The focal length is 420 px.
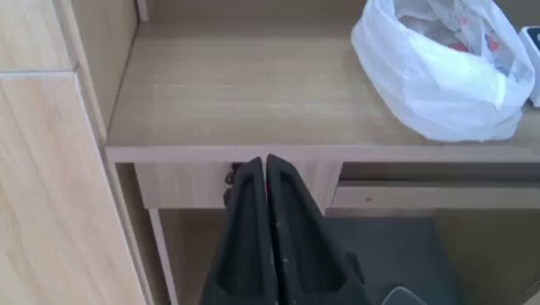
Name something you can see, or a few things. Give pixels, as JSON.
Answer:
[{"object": "shopping bag", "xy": [443, 46]}]

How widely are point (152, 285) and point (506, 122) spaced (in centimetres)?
59.6

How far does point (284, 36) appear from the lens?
0.680m

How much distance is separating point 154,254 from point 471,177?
0.520 metres

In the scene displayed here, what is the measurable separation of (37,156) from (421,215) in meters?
1.066

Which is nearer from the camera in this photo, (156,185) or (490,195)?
(156,185)

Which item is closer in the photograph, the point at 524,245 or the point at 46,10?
the point at 46,10

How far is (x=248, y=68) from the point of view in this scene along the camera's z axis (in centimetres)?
61.3

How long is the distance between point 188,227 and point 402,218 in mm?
618

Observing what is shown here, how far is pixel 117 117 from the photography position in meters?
0.516

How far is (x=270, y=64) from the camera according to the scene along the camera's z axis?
2.048 ft

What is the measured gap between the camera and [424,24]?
71.8 cm

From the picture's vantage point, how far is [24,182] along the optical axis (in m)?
0.490

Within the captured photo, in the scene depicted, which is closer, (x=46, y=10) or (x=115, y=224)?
(x=46, y=10)

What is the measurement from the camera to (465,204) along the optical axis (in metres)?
0.634

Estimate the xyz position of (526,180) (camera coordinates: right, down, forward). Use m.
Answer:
(0.361, 0.041, 0.633)

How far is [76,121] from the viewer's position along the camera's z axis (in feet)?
1.449

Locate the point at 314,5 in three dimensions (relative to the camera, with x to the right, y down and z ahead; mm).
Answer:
(73, -250, 755)
